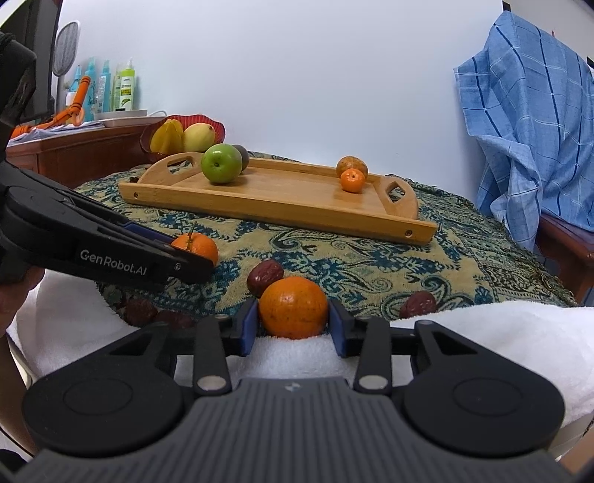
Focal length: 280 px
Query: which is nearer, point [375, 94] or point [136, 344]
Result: Point [136, 344]
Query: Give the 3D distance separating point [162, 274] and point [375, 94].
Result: Approximately 29.9 inches
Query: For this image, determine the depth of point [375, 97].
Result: Approximately 27.0 inches
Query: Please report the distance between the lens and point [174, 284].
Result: Approximately 7.8 inches
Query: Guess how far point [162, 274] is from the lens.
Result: Approximately 4.7 inches
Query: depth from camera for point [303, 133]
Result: Approximately 30.0 inches
